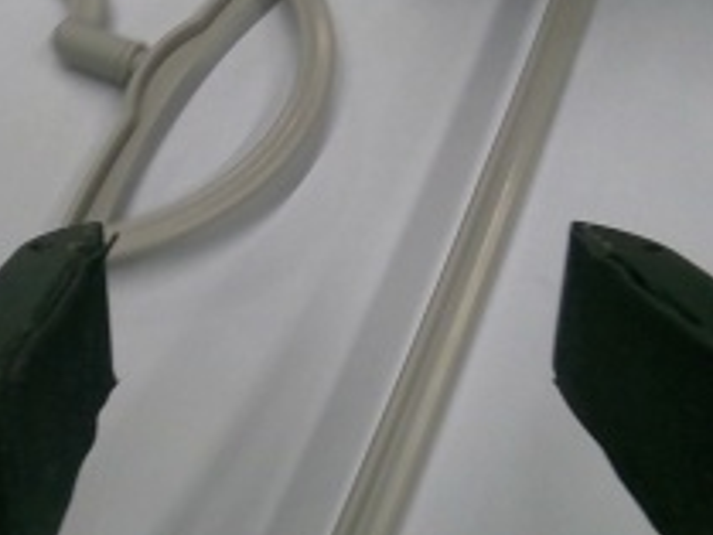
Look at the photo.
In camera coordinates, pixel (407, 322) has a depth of 18.7 cm.
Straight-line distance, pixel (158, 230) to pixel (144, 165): 2.1 cm.
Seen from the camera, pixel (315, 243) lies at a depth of 19.2 cm.
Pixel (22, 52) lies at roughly 20.5 cm from the camera.
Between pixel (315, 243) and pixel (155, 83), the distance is 6.8 cm.
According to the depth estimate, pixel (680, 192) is 21.7 cm from the camera.
